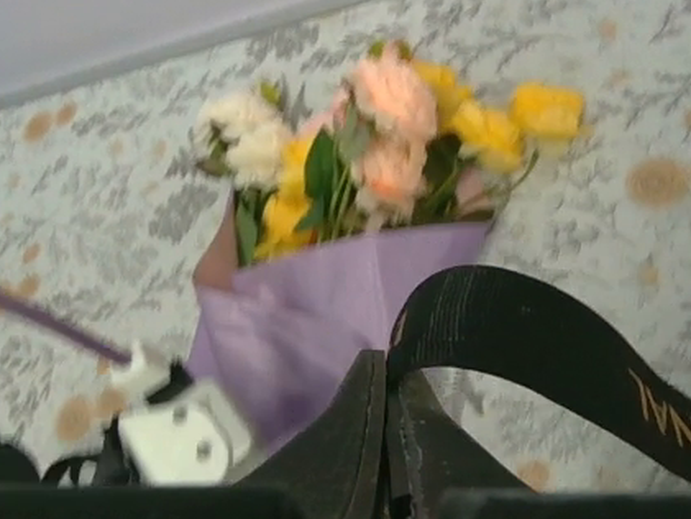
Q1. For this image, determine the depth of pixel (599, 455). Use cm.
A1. Approximately 41.1 centimetres.

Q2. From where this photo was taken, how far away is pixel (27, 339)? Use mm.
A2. Approximately 671 millimetres.

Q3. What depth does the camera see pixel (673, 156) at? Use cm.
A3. Approximately 46.3 centimetres.

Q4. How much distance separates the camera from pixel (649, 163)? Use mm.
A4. Approximately 469 millimetres.

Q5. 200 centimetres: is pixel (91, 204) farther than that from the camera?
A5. No.

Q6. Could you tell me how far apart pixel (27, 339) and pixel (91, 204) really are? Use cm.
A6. Approximately 14.0 centimetres.

